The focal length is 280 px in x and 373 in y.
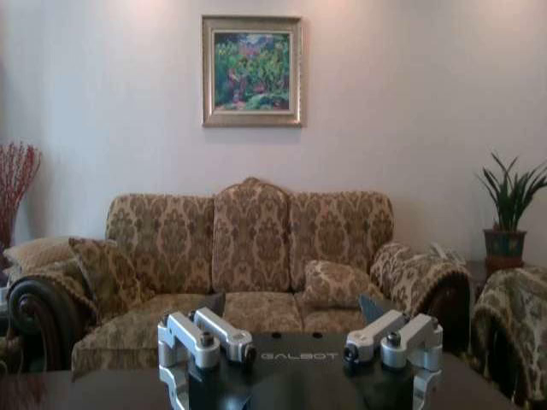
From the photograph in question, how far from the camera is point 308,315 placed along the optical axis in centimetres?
148.6

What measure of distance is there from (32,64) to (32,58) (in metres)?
0.035

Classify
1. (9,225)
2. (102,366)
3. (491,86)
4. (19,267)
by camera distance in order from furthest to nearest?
1. (491,86)
2. (9,225)
3. (19,267)
4. (102,366)

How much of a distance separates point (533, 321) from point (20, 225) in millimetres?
3275

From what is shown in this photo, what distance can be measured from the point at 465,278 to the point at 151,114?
2281 mm

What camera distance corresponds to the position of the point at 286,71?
223.6 cm

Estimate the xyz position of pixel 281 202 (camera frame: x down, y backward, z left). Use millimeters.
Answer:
(-46, -2011, -41)

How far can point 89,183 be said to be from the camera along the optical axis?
222.2 centimetres

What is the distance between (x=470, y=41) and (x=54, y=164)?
137.18 inches

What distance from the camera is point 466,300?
138.4 centimetres

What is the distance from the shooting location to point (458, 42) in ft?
7.509

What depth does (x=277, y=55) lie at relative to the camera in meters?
2.227

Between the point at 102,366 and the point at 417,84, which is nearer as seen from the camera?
the point at 102,366

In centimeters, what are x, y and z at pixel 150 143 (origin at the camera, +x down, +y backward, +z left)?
(-40.9, -223.8, 100.9)

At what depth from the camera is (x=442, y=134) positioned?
7.576ft

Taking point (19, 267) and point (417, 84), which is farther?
point (417, 84)

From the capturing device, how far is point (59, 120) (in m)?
2.208

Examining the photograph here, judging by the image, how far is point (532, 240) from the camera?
2333 millimetres

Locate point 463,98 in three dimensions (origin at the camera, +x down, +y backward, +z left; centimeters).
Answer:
(-70.2, -230.5, -157.0)

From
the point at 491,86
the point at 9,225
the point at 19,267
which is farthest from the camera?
the point at 491,86

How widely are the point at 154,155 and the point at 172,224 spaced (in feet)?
1.868

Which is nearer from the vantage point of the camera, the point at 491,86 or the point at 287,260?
the point at 287,260

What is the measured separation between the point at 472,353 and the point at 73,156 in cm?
286.9
